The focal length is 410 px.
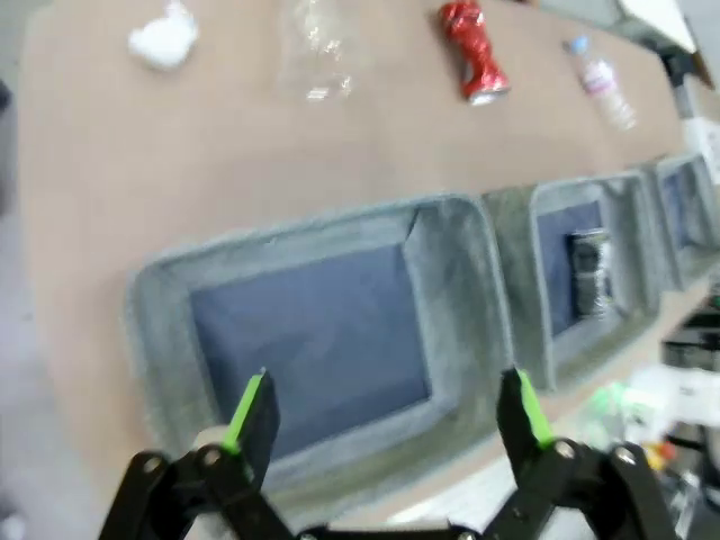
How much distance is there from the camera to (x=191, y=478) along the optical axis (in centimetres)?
8.9

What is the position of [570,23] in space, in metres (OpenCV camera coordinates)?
(0.365, -0.446, 0.552)

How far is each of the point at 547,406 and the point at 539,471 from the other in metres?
0.461

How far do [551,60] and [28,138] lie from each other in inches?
26.37

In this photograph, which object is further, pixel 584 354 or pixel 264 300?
pixel 584 354

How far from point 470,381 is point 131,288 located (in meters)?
0.318

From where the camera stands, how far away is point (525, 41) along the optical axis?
0.494 m

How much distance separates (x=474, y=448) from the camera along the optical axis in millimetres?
325

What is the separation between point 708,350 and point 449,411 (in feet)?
6.058

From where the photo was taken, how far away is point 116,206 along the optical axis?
0.292 metres

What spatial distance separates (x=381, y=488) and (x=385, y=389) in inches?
3.98

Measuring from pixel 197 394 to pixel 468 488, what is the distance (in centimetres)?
50.0

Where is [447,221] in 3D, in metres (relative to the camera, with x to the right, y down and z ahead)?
(0.076, -0.050, 0.362)

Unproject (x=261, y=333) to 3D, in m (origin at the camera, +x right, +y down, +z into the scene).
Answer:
(-0.086, 0.048, 0.335)

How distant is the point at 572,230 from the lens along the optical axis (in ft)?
1.632

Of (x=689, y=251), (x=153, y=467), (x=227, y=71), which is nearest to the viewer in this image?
(x=153, y=467)

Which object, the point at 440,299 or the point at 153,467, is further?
the point at 440,299

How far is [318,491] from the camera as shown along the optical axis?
0.321 meters

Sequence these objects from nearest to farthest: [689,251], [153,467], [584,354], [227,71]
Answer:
1. [153,467]
2. [227,71]
3. [584,354]
4. [689,251]

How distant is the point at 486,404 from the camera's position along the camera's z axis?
0.371m

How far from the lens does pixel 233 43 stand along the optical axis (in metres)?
0.331

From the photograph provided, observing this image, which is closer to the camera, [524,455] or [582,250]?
[524,455]

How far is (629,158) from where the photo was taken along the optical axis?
0.587 metres
